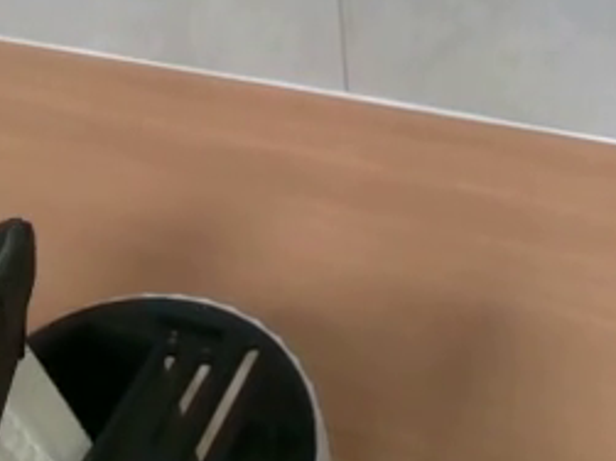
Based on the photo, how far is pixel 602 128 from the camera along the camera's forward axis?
2.164 feet

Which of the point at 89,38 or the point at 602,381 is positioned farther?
the point at 89,38

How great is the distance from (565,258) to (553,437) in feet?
0.53

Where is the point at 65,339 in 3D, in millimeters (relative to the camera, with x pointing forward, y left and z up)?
(321, 99, -45)

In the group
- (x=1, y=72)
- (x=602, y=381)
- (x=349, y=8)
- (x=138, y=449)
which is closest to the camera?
(x=138, y=449)

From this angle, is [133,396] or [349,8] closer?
[133,396]

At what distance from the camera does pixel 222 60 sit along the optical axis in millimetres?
806

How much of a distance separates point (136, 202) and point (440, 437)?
1.187ft

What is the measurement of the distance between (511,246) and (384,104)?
199mm

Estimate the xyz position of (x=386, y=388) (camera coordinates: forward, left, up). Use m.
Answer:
(0.539, -0.053, -0.108)

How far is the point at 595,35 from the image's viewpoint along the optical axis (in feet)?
2.01

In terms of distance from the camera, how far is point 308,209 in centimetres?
68.7

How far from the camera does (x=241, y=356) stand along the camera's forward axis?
0.30m

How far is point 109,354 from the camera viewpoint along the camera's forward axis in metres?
0.32

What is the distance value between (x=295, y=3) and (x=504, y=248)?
0.943 feet

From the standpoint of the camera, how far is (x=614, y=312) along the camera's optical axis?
570 mm

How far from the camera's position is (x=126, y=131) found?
79.6 centimetres

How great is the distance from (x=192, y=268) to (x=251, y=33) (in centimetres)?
25.1

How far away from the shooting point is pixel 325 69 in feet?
2.48

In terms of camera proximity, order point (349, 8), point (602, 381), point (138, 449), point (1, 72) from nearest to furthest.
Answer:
point (138, 449)
point (602, 381)
point (349, 8)
point (1, 72)

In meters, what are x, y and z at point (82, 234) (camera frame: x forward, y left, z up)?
(0.700, 0.200, -0.004)

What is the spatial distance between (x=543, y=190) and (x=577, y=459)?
0.24 meters

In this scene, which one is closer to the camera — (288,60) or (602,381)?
(602,381)
